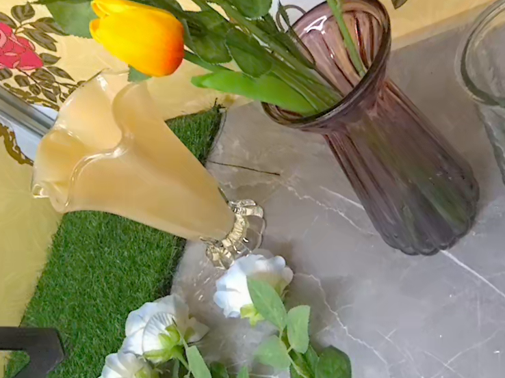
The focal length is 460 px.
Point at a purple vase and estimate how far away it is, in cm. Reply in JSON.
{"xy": [410, 179], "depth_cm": 35.1}
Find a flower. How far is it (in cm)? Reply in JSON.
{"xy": [141, 33], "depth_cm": 22.2}
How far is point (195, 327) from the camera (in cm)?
55.3
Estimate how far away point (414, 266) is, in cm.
44.3
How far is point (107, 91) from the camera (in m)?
0.466
